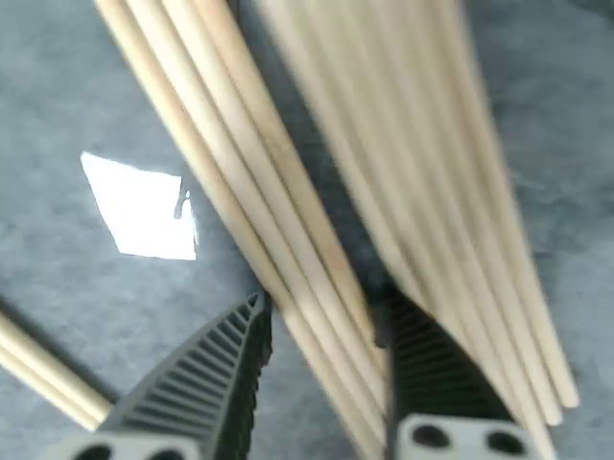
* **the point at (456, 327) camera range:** 0.122 metres
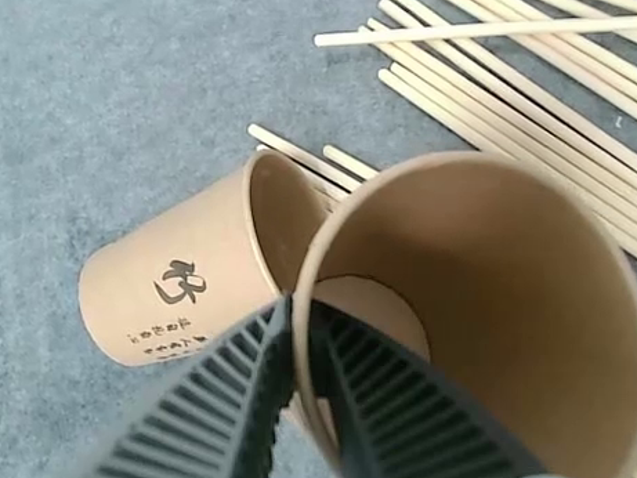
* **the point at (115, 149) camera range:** 0.325 metres
